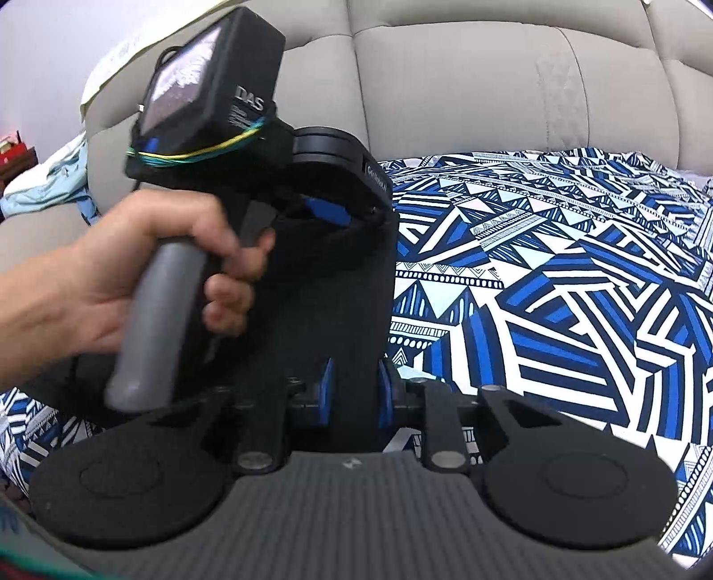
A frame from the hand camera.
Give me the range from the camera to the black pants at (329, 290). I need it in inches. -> 8.2in
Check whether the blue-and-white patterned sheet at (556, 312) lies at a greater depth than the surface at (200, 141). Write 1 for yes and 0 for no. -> 1
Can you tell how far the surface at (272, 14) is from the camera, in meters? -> 0.436m
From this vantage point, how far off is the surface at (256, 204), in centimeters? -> 16.9cm
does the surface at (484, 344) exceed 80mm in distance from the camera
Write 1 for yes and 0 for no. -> 1
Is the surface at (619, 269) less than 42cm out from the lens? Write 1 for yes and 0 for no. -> 1
